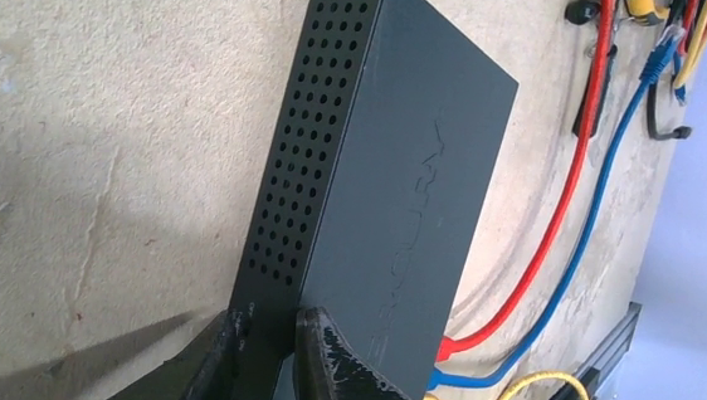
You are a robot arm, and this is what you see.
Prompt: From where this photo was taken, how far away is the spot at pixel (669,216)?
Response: 74.9 cm

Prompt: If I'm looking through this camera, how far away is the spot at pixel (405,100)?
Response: 15.8 cm

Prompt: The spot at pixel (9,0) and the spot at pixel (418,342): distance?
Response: 16.0 cm

